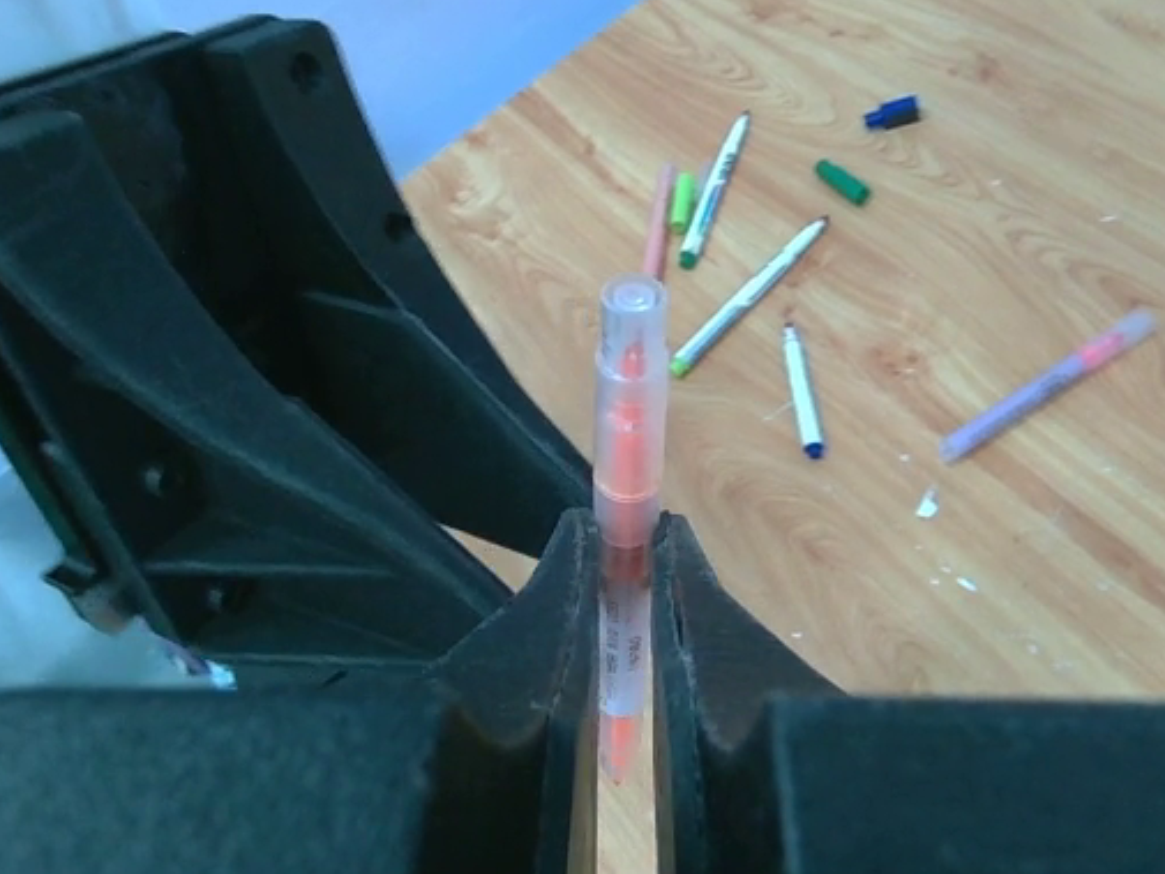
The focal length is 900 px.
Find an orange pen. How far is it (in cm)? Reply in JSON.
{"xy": [630, 349], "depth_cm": 10.8}
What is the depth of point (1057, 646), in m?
0.372
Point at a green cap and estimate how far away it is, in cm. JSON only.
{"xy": [836, 176], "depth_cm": 54.1}
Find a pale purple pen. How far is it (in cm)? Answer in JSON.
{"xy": [1138, 326], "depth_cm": 42.8}
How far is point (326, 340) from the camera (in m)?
0.178
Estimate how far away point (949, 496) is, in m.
0.422
